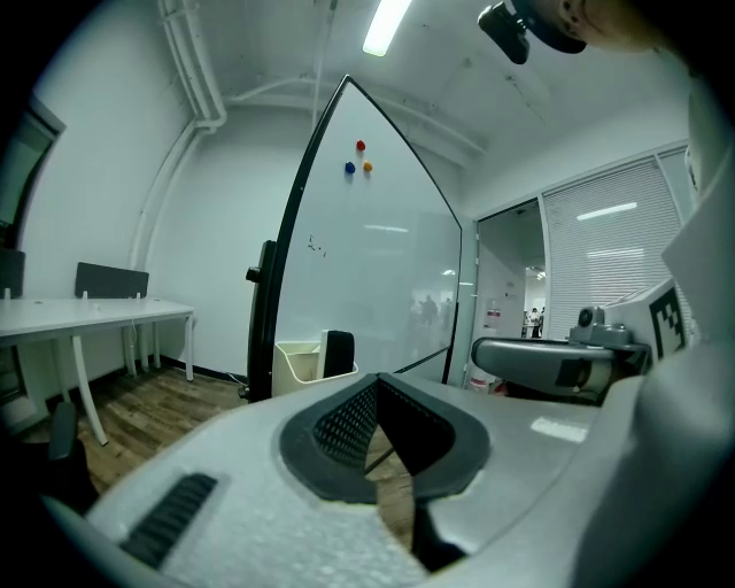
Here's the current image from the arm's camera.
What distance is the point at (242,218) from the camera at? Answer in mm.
1395 mm.
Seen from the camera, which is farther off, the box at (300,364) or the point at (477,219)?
The point at (477,219).
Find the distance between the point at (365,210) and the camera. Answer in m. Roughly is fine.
0.41 m.
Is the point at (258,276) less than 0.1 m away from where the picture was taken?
No.
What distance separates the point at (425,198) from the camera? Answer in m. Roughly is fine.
0.68 m.
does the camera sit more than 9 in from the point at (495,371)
No.
